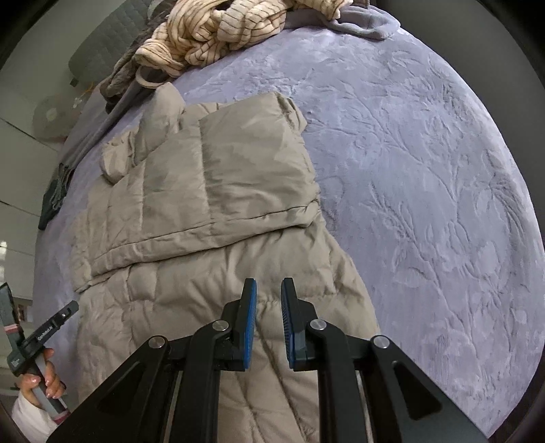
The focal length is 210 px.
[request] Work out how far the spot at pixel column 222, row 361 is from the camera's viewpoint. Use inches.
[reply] Depth: 2.5 in.
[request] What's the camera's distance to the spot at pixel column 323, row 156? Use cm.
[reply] 19.0 cm or so.
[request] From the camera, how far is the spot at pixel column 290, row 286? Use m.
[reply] That's 0.108 m.
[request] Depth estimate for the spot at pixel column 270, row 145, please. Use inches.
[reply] That's 7.0 in.
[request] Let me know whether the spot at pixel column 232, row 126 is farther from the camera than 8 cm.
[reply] Yes
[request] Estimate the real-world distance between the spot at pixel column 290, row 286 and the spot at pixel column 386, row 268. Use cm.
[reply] Roughly 9.3 cm in a straight line.
